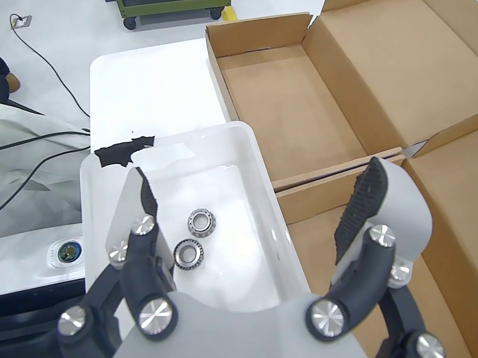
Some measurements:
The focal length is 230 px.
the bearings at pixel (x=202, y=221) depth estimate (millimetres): 311
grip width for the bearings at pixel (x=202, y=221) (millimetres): 36
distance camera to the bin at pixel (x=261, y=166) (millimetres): 257
